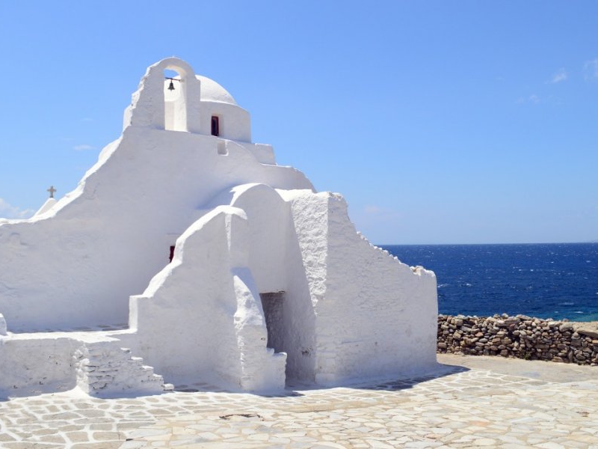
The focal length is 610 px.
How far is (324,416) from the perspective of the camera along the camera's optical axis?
8.63 metres

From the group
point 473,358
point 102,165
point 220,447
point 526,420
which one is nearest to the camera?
point 220,447

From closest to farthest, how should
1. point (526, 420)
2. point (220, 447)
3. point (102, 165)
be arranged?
point (220, 447) → point (526, 420) → point (102, 165)

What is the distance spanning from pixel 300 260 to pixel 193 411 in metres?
4.47

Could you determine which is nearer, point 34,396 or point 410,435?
point 410,435

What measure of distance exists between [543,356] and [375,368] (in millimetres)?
5290

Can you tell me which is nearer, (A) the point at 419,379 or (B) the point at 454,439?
(B) the point at 454,439

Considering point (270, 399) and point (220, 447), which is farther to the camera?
point (270, 399)

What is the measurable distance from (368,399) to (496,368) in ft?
15.7

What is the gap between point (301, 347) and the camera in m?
12.2

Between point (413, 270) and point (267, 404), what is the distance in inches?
229

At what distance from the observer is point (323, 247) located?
39.6 feet

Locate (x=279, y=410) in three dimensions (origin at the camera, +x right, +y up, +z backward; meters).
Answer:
(-0.29, -2.74, -9.04)

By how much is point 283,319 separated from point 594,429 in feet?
21.6

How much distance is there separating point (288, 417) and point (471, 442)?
8.34 ft

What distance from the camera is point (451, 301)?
150ft

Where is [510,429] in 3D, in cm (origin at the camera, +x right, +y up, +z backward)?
(273, -263, -785)

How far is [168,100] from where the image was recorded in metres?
14.1

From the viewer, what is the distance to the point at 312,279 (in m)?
12.2

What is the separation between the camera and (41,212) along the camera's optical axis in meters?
14.5

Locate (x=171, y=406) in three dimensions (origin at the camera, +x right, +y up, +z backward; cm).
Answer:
(-186, -266, -896)

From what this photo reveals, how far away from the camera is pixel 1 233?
416 inches

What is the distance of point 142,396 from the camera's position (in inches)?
372
